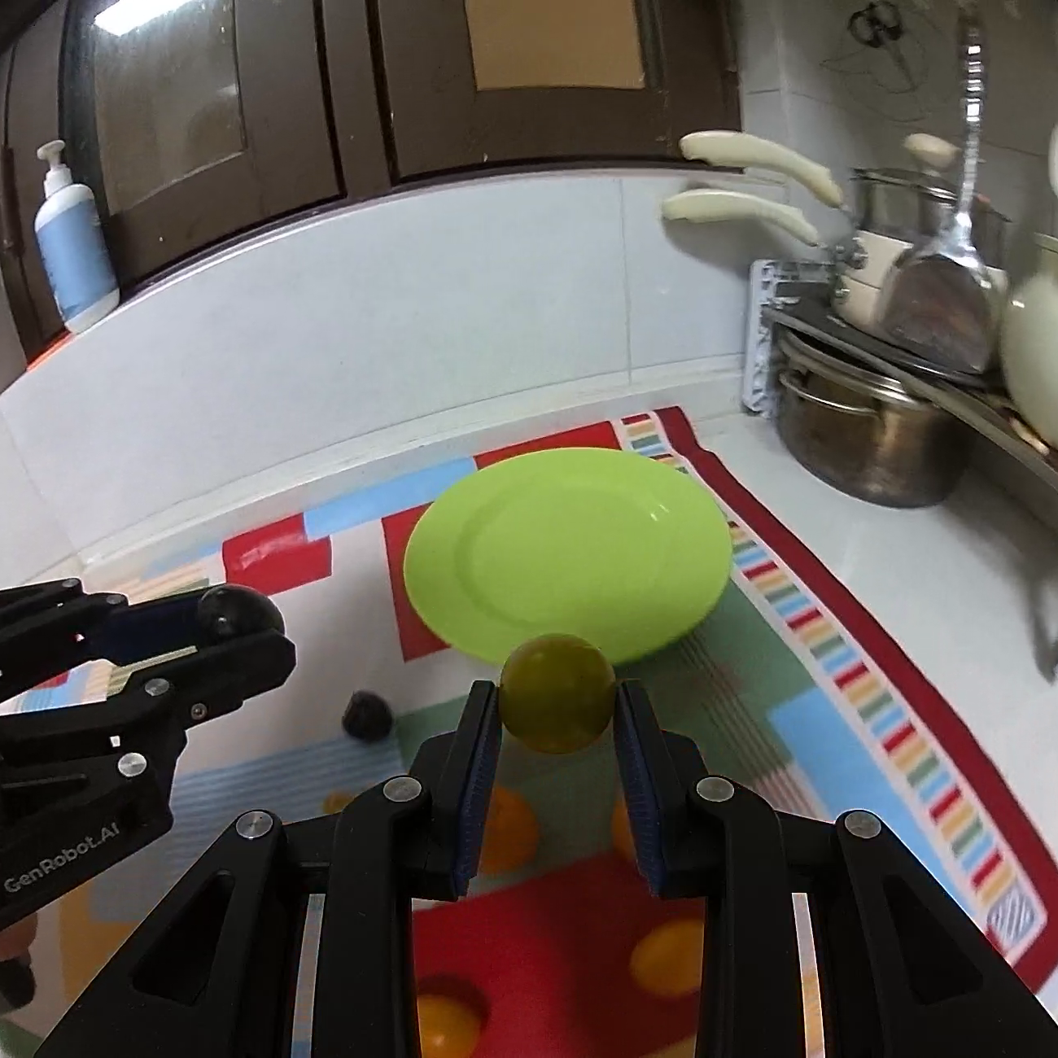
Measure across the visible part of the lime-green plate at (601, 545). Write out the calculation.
True size ≈ 21.8 cm
Edge pixels: (405, 556), (730, 556)
Size in the image = 730 − 405 = 325 px
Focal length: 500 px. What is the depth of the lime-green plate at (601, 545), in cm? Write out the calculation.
Depth = focal length × true size / size in the image = 500 × 21.8 / 325 = 33.5 cm
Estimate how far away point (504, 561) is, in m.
0.346
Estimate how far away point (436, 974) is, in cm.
16.0
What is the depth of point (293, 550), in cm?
38.0
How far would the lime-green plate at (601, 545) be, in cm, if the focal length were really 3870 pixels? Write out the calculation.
Depth = focal length × true size / size in the image = 3870 × 21.8 / 325 = 259.6 cm
